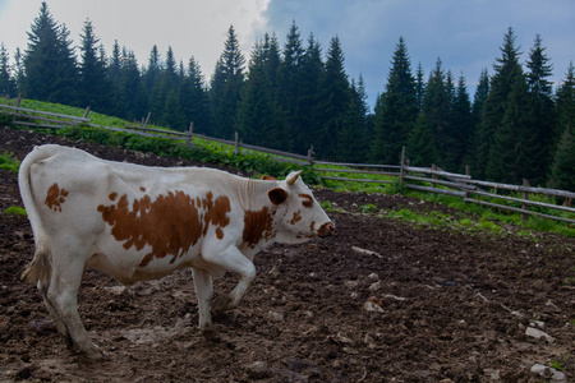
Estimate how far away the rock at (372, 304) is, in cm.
528.9
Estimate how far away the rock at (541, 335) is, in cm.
480.1
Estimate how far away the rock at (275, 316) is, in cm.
478.9
